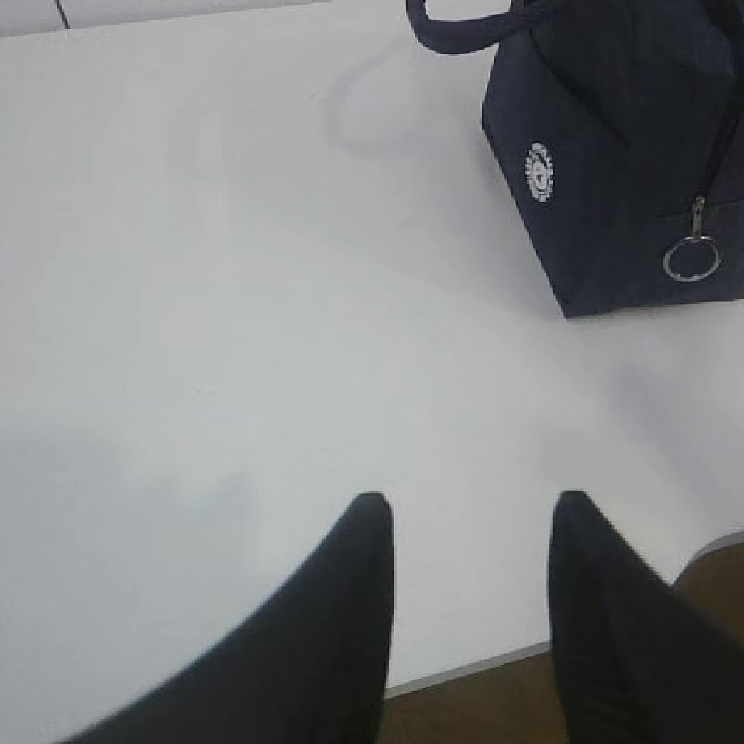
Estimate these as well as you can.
How far does the lunch bag at (644, 140) sit from the gripper fingertips? Use a full sentence.
The Euclidean distance from the gripper fingertips to the lunch bag at (644, 140) is 271 mm.
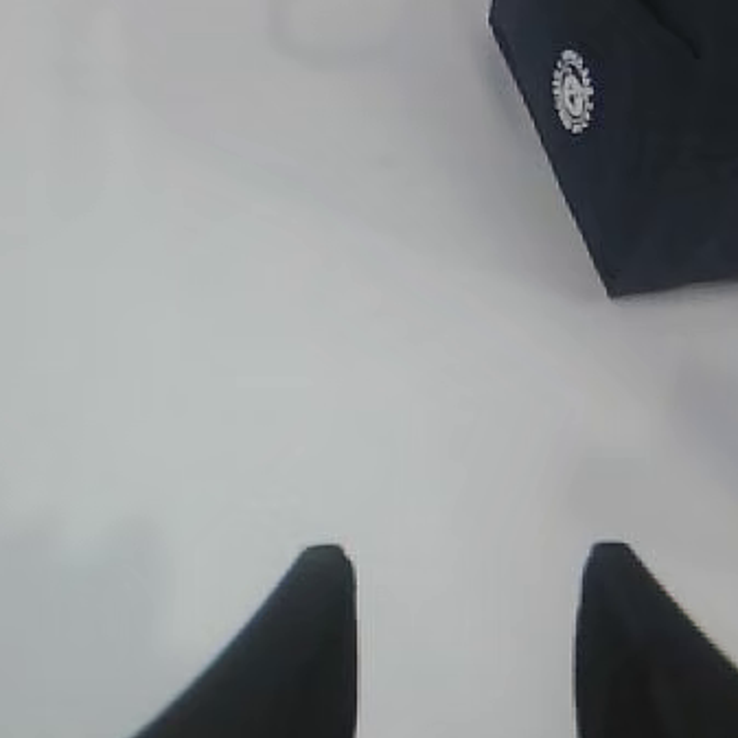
How far does the bag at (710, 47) sit from the gripper fingertips? Use a full sentence.
The Euclidean distance from the gripper fingertips to the bag is 272 mm.
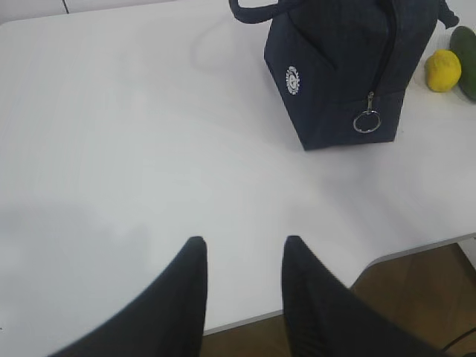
How far does the small round white logo sit from the gripper fingertips? Use a full sentence.
The Euclidean distance from the gripper fingertips to the small round white logo is 321 mm.
